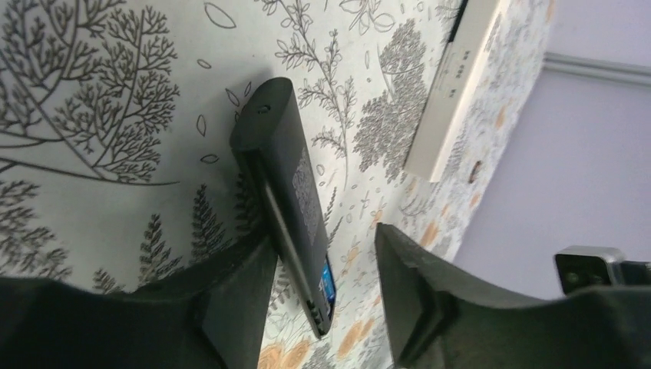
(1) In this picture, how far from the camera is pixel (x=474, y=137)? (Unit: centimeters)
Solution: Somewhere near 43.9 centimeters.
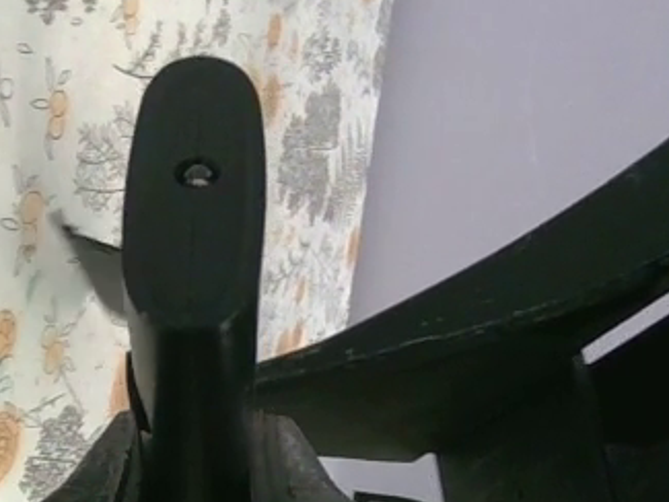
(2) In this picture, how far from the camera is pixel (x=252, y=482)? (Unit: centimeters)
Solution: Somewhere near 10.5 centimeters.
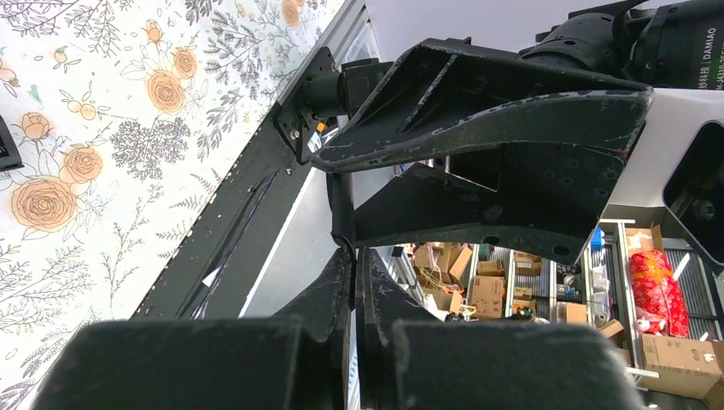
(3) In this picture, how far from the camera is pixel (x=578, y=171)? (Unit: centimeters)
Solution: Somewhere near 16.4 centimeters.
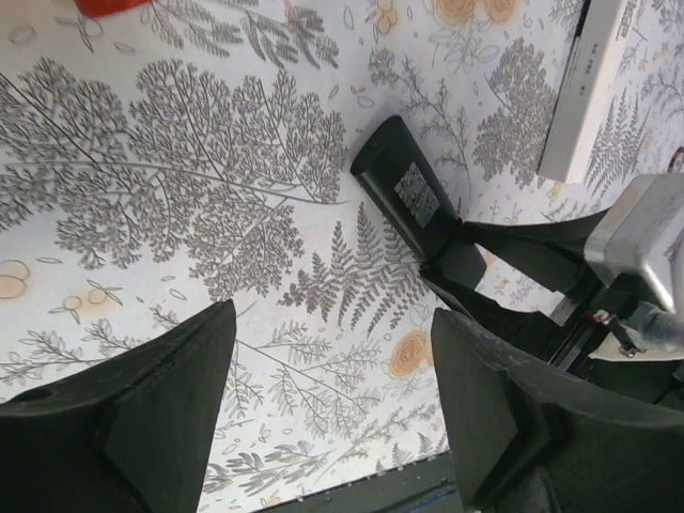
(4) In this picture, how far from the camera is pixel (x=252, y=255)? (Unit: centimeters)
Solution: Somewhere near 22.1 centimeters.
